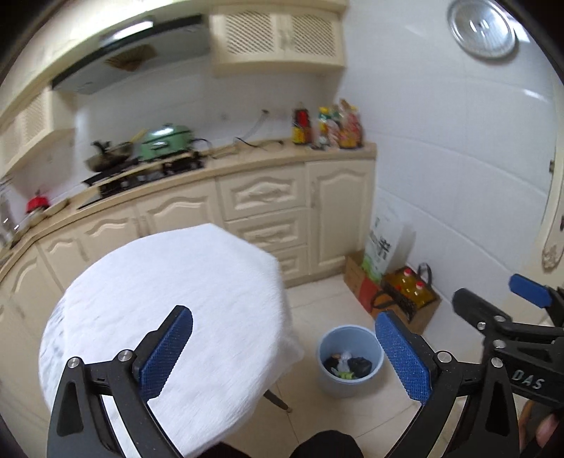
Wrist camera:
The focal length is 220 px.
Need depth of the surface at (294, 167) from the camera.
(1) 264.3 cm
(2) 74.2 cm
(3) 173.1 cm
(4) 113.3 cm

4

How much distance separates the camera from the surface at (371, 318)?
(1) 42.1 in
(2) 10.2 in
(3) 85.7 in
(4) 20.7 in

1

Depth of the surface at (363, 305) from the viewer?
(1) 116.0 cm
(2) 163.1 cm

1

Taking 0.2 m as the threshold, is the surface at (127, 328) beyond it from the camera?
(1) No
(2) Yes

2

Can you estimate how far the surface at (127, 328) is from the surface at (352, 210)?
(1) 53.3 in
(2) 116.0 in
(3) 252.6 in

1

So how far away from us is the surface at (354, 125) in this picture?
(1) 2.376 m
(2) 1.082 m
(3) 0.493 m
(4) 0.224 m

2

